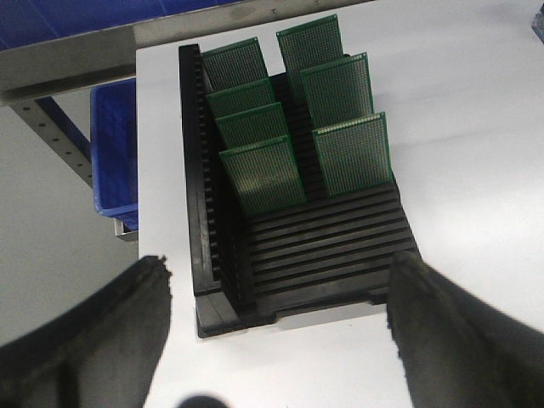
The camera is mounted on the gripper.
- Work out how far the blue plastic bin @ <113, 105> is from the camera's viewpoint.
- Roughly 102.2 cm from the viewpoint.
